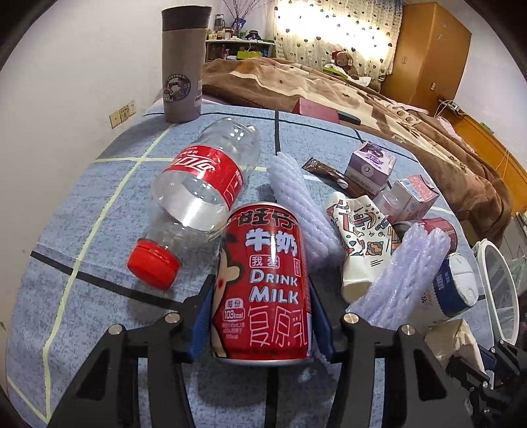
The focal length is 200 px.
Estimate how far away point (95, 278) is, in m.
0.112
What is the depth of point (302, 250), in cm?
10.9
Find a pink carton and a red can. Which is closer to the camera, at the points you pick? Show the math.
Pink carton: pixel (370, 167), depth ≈ 19.9 cm
Red can: pixel (260, 324), depth ≈ 7.4 cm
Compare the depths: 7.4 < 19.9
Closer to the camera: red can
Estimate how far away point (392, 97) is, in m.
1.585
